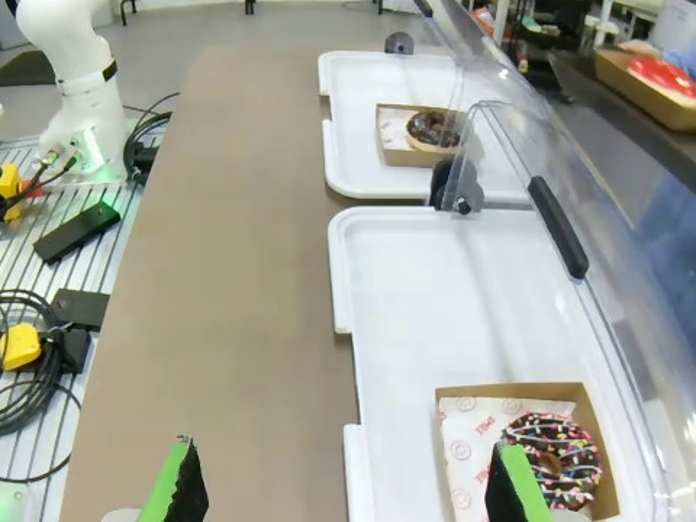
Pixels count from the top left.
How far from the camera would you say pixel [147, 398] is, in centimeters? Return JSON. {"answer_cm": 44.0}
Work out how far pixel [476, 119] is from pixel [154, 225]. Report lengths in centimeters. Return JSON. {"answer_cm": 39.2}
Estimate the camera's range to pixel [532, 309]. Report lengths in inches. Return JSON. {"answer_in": 20.8}
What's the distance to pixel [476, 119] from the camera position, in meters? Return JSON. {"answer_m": 0.521}
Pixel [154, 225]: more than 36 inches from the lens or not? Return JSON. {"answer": false}
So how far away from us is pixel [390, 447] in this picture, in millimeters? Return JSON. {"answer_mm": 414}
